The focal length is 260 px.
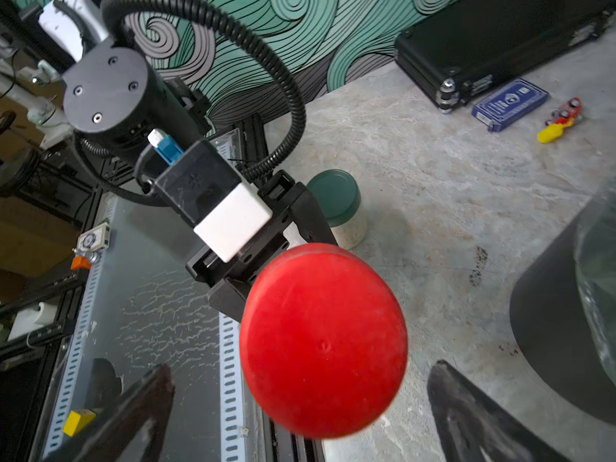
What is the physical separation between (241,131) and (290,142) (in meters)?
0.551

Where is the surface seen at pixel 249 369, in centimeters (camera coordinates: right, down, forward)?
(-2.0, 4.3, 8.6)

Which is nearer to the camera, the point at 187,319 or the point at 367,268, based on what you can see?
the point at 367,268

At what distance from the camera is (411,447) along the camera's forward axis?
31.8 centimetres

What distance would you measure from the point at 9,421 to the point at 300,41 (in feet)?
3.250

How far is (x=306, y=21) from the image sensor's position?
54.8 centimetres

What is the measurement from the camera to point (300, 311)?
8.7 cm

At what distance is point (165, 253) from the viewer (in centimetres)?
56.5

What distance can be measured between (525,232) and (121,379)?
0.704 m

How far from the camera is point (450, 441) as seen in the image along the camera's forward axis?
8.8 centimetres

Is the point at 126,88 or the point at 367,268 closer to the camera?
the point at 367,268

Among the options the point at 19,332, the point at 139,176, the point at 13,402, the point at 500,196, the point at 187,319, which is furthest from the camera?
the point at 19,332

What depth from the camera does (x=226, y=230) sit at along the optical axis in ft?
0.366

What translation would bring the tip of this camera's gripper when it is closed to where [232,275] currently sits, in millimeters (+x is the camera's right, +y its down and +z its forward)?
(-50, -20, 88)

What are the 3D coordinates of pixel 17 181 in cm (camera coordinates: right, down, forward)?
(-169.5, -26.8, 141.5)

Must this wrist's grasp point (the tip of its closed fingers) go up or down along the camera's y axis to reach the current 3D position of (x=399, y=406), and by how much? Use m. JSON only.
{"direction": "down", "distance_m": 0.159}

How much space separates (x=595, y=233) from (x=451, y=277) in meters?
0.233

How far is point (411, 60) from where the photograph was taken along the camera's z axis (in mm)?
534

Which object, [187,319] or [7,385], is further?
[7,385]

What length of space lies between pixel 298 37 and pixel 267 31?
71mm

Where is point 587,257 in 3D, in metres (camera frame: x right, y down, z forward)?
(0.171, 0.015, 0.168)

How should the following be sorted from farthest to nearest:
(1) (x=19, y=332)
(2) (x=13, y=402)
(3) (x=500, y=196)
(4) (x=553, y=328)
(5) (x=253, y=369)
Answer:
1. (1) (x=19, y=332)
2. (2) (x=13, y=402)
3. (3) (x=500, y=196)
4. (4) (x=553, y=328)
5. (5) (x=253, y=369)

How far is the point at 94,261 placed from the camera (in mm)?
622

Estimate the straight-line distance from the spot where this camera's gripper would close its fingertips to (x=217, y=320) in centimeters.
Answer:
40.5

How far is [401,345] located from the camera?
0.299ft

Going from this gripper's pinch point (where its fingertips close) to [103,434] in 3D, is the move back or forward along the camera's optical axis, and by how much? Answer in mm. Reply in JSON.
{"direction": "back", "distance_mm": 31}

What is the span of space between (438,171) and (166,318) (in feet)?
1.839
